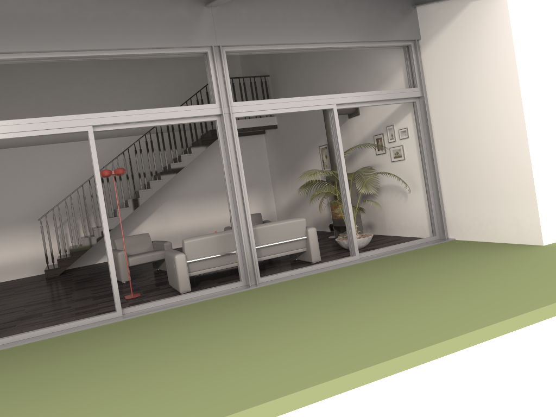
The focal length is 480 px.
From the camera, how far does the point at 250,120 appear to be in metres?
12.3

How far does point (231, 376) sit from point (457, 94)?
523 cm

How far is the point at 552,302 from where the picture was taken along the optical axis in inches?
147

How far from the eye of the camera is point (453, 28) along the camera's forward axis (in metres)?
6.68

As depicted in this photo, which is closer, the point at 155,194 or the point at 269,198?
the point at 155,194

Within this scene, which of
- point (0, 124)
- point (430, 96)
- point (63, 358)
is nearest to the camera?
point (63, 358)

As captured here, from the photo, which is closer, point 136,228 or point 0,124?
point 0,124

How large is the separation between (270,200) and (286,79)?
354cm

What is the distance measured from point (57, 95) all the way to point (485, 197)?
10.7 meters

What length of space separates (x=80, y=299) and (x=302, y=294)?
3678mm

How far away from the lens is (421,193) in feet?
25.5

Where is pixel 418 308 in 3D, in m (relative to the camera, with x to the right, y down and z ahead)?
(1.20, 1.02, 4.12)

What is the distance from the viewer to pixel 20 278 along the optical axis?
36.1 ft

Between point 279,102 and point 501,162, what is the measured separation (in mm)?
3000

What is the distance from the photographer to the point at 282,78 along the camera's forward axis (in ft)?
39.2

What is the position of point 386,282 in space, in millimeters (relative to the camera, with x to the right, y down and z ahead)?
(1183, 1007, 5227)

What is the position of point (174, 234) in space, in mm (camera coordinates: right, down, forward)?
(-2690, 1149, 12450)

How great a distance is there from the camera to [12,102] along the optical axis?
1205 centimetres

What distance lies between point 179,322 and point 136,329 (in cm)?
45

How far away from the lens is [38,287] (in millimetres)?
9085

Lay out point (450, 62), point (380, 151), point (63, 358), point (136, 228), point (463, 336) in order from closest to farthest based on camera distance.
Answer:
1. point (463, 336)
2. point (63, 358)
3. point (450, 62)
4. point (380, 151)
5. point (136, 228)

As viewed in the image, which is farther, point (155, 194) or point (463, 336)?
point (155, 194)

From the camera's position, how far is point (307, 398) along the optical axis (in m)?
2.88
